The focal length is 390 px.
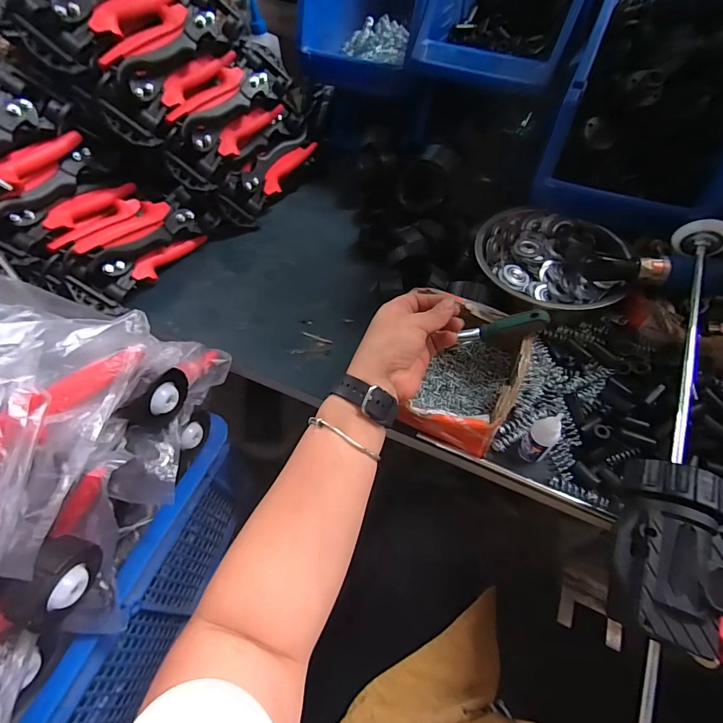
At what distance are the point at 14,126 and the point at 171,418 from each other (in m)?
0.406

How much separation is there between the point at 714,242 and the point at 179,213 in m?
0.666

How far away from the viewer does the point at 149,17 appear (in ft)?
1.709

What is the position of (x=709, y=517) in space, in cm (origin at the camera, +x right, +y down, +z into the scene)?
(25.7, 11.5, 29.1)

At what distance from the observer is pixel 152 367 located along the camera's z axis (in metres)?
0.392

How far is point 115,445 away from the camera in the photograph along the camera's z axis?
0.402 meters

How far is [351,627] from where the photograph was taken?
0.417m

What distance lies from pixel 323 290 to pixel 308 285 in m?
0.024

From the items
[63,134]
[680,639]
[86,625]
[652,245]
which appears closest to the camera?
[680,639]

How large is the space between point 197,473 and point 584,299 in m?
0.523

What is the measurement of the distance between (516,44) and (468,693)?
88.0 cm

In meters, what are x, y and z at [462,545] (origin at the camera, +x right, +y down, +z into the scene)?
(0.138, 0.251, 0.539)

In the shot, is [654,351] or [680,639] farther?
[654,351]

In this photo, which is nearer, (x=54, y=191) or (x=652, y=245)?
(x=652, y=245)

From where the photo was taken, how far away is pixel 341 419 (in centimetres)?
32.2

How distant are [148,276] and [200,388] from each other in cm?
20.4

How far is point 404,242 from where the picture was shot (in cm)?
52.5

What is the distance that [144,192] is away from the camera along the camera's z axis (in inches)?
23.94

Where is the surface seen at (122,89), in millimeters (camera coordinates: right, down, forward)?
(-310, -353, 512)

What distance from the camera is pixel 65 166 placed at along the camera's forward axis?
536 mm

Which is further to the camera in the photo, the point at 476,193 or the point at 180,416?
the point at 476,193

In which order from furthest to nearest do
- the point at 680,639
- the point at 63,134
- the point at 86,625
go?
1. the point at 63,134
2. the point at 86,625
3. the point at 680,639

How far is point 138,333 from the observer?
0.390 m
